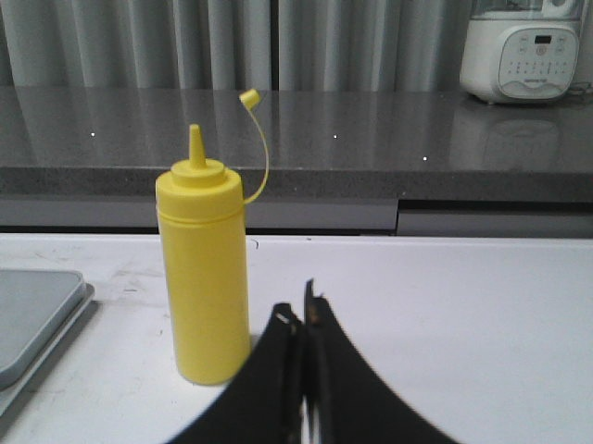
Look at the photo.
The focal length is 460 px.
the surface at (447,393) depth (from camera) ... 36.2 centimeters.
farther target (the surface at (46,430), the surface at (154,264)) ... The surface at (154,264).
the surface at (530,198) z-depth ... 57.6 centimeters.
